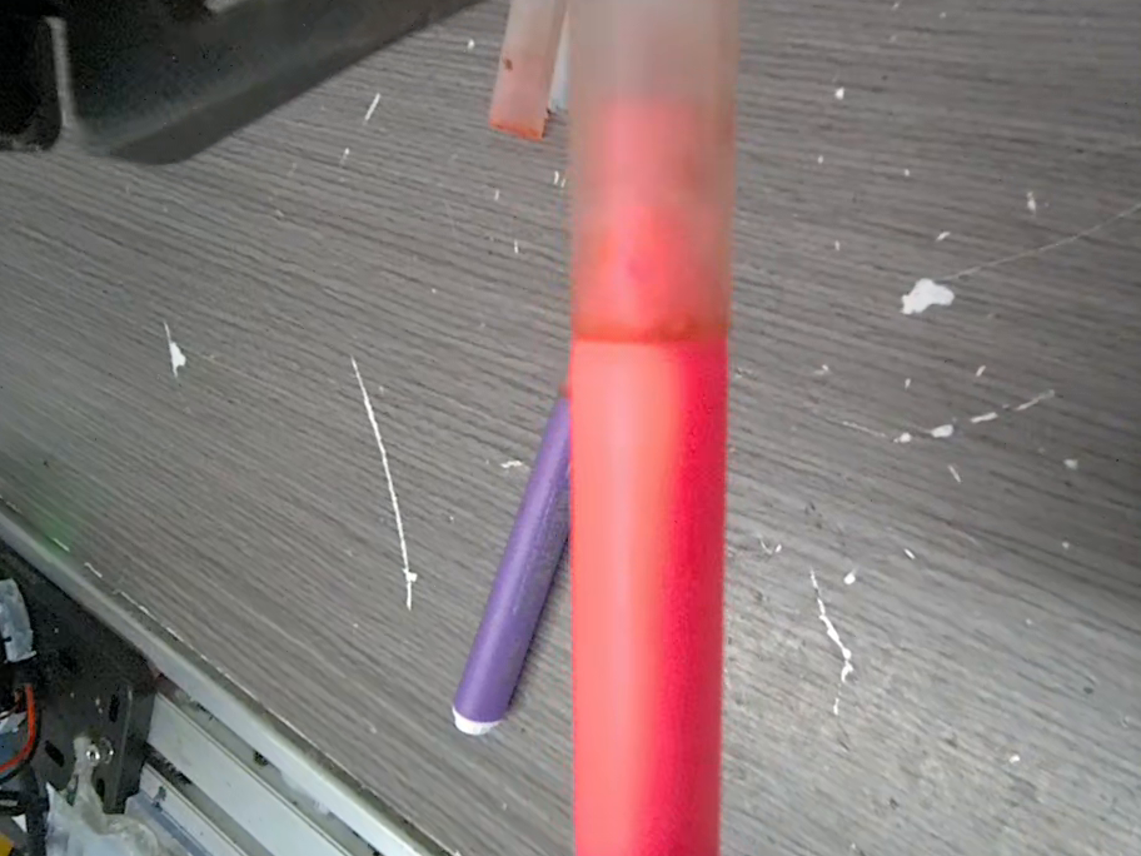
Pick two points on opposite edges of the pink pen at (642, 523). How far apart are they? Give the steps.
Actual span: about 1.4 cm
Endpoints: (572, 523), (723, 523)
Span in pixels = 723 - 572 = 151 px
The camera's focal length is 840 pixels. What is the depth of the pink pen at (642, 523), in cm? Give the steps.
Distance = focal length * actual span / span in pixels = 840 * 1.4 / 151 = 7.8 cm
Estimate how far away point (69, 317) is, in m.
0.361
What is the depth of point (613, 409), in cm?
7.4
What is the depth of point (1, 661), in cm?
35.1
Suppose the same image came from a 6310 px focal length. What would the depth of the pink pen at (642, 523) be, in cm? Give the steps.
Distance = focal length * actual span / span in pixels = 6310 * 1.4 / 151 = 58.5 cm
